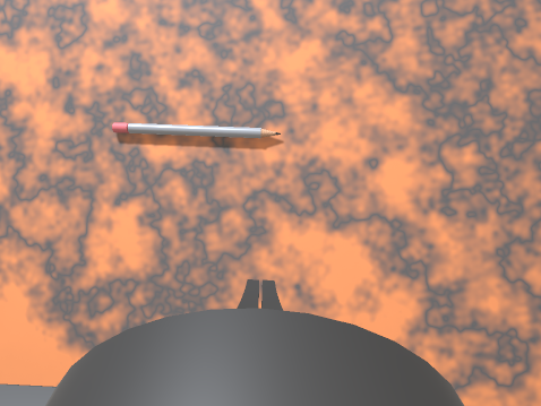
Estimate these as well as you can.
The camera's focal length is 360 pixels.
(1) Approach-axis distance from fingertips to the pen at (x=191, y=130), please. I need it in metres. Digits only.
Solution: 0.190
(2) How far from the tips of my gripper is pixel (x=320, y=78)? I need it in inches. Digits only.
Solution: 8.7
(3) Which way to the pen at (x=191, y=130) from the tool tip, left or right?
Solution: left
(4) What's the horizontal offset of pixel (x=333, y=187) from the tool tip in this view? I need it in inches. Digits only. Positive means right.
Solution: 2.1
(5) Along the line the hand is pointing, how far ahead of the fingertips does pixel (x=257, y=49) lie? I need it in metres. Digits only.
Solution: 0.228
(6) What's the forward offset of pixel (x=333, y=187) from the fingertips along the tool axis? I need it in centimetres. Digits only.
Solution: 17.2
